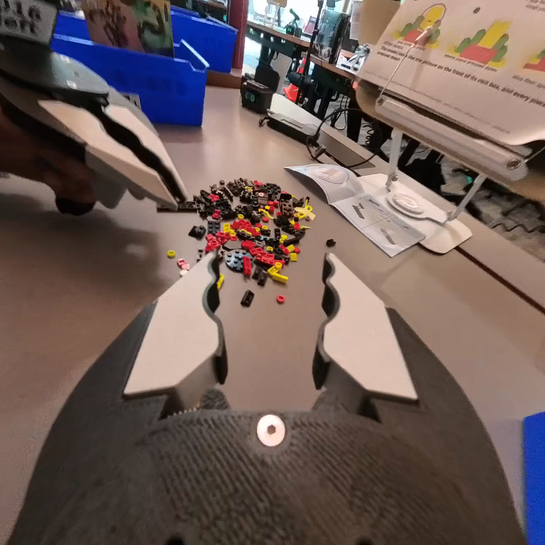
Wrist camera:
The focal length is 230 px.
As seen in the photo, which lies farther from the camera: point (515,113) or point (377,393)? Point (515,113) is the more distant one.
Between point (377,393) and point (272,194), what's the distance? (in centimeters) Close to 33.9 centimetres.
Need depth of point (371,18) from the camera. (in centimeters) Somewhere near 149.8 centimetres.
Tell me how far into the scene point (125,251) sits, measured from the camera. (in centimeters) It's roughly 23.5 centimetres from the lens.
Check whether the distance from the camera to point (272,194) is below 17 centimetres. no
